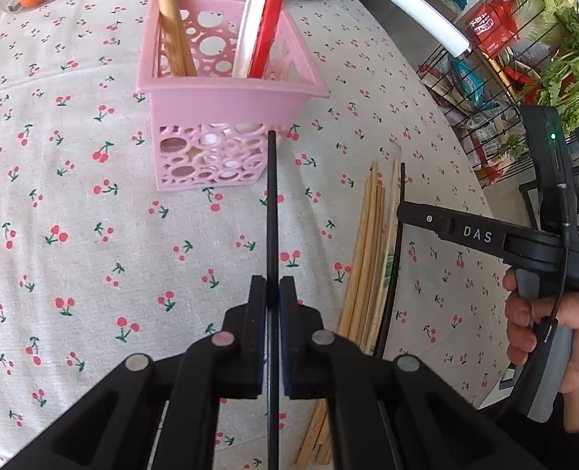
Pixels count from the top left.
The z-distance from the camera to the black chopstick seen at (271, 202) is 14 cm.
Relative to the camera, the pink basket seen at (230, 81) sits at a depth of 9 cm.
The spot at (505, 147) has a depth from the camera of 37 cm.
